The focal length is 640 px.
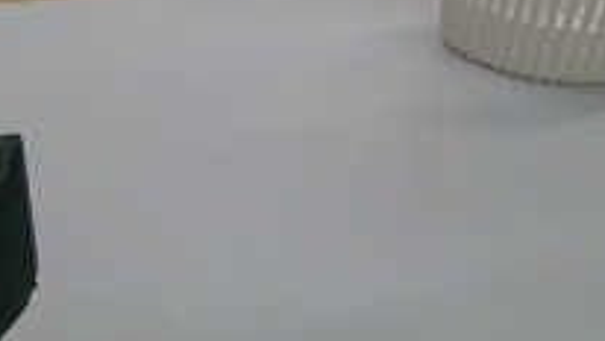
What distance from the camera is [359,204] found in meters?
0.24

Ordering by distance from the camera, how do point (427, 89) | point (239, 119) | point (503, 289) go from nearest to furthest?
point (503, 289) < point (239, 119) < point (427, 89)

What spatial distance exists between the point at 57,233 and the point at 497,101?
20.9 cm

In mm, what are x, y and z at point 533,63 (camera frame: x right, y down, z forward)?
(115, -54, 323)

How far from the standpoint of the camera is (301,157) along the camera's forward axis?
0.27 m

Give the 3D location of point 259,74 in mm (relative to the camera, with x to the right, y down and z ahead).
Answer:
(-22, -49, 326)

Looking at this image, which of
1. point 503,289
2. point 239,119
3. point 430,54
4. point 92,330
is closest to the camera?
point 92,330

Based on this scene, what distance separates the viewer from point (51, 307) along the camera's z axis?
19.4cm

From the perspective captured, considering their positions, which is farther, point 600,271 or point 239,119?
point 239,119

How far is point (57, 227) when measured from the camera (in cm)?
22.3

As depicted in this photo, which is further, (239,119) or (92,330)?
(239,119)

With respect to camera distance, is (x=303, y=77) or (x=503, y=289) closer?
(x=503, y=289)

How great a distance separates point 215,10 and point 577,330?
285 mm

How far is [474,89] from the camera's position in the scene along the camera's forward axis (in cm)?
32.0

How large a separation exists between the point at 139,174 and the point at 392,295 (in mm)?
109

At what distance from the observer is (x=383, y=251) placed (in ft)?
0.73

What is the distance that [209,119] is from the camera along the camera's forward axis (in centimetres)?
28.7

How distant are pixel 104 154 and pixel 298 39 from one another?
14.6 centimetres

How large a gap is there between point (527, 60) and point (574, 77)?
0.03 m

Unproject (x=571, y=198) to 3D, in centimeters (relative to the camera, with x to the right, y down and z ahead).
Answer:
(10.2, 1.0, 25.0)

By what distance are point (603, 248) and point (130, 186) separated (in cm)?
17.2

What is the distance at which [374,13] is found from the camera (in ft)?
1.31

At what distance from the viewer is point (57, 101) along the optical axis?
295mm
